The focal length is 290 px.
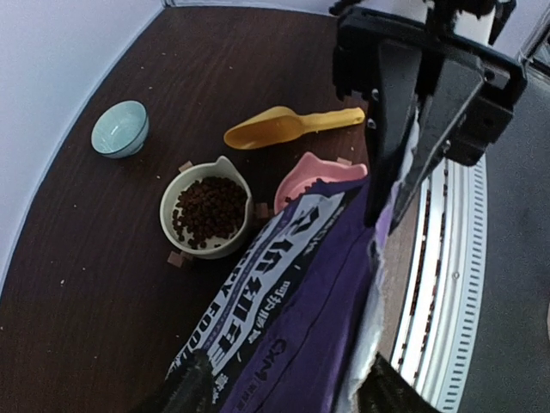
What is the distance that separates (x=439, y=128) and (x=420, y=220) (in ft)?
1.122

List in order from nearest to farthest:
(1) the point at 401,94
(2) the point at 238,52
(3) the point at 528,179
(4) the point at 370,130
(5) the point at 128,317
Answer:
(1) the point at 401,94, (4) the point at 370,130, (5) the point at 128,317, (3) the point at 528,179, (2) the point at 238,52

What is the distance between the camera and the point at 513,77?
10.0cm

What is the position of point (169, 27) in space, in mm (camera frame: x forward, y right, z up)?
(599, -290, 482)

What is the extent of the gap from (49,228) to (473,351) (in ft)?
2.435

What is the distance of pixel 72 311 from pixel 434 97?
52.7 centimetres

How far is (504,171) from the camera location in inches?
16.72

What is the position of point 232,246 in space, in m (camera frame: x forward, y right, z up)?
(0.360, -0.063, -0.039)

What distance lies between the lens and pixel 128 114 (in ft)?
1.456

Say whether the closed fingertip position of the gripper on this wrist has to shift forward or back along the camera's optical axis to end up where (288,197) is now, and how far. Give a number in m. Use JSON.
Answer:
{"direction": "forward", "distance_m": 0.290}

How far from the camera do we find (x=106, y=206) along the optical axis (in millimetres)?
430

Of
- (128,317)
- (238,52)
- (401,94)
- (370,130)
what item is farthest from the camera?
(238,52)

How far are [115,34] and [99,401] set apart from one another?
78.6 cm

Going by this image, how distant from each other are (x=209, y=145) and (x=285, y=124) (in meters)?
0.133

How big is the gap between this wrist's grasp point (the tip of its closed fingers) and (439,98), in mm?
117

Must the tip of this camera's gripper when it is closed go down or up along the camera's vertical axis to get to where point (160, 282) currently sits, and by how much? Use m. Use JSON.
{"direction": "down", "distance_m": 0.044}

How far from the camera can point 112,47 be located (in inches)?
21.88

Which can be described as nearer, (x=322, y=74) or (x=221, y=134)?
(x=221, y=134)

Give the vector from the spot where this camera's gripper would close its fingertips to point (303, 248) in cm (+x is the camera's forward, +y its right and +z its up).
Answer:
(5.7, 1.0, 3.6)

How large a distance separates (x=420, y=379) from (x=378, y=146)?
1.197 feet

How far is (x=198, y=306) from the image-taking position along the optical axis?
372mm

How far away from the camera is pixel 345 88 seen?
15.9 centimetres

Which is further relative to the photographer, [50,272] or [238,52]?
[238,52]

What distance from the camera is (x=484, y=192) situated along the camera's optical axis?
0.412 metres

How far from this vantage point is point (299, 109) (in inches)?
18.83

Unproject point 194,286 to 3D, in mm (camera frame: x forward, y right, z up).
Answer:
(382, -122, -99)
